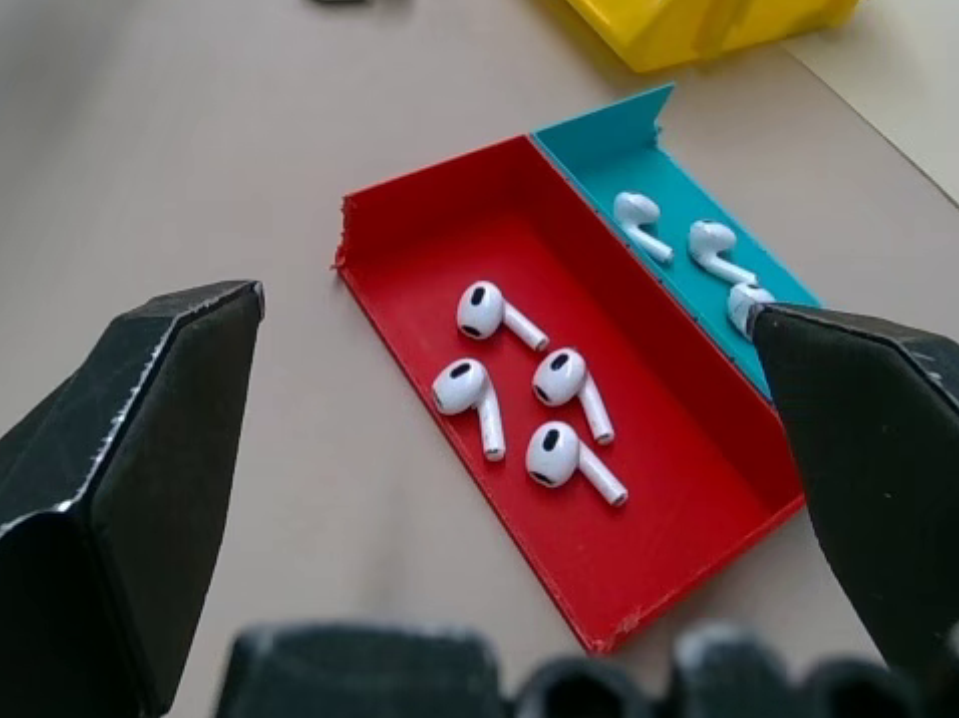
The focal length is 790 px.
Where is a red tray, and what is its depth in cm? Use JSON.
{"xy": [699, 454], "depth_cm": 22.9}
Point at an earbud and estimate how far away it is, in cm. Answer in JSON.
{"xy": [556, 454], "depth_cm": 21.4}
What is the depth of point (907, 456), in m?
0.071
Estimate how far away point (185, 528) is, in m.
0.072
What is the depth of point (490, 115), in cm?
31.5
